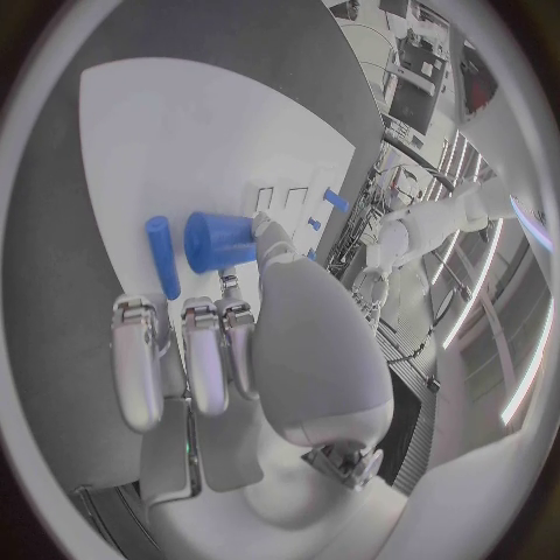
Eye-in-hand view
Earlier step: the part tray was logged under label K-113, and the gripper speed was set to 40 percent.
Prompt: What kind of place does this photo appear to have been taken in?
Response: A robotics lab or workshop

Prompt: The thin blue bar at (162, 257) vs the surface at (350, 232), which is nearer the lens? Tell me briefly.
Response: I'd say the thin blue bar at (162, 257).

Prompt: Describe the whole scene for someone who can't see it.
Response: A metallic robot hand reaches over a white board on a dark grey surface, close to several blue pieces of different sizes. To the right are another pale robotic arm, a tangle of cables and equipment, and bright strip lights. The view is strongly curved, with a pale rim around the edge.

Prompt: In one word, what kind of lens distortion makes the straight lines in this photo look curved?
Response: Fisheye

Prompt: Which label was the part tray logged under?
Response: Label K-113

